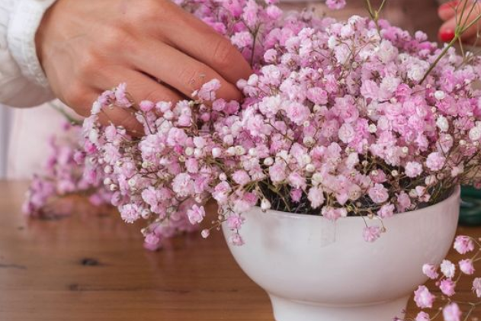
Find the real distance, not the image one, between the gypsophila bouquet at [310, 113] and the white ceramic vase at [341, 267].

8.8 cm

